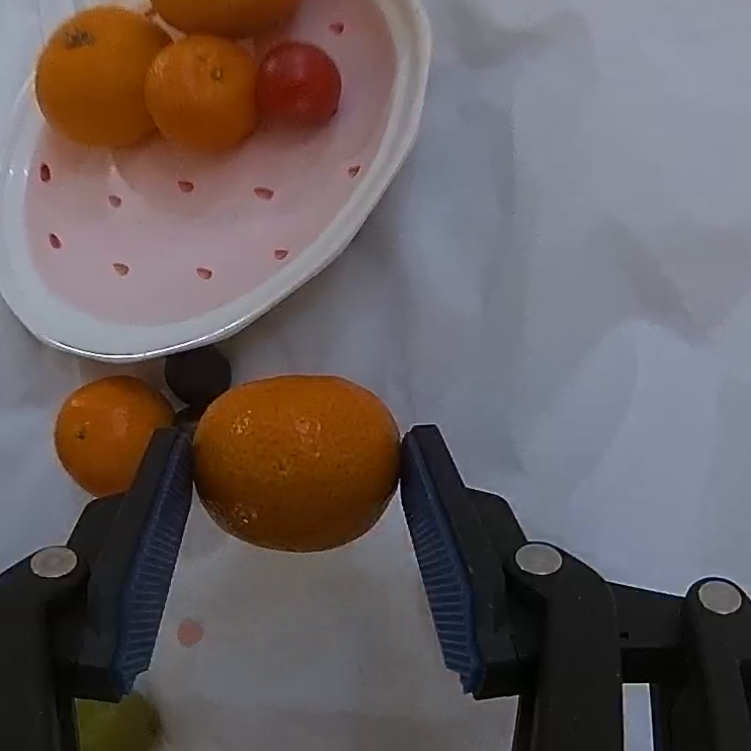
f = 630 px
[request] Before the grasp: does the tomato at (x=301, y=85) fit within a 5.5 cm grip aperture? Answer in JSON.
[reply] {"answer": true}
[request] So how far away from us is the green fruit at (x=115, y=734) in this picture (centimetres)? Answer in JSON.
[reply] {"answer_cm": 15.5}
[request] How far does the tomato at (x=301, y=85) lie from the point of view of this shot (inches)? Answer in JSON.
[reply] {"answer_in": 8.2}
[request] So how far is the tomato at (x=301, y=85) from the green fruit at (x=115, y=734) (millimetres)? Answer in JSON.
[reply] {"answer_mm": 225}
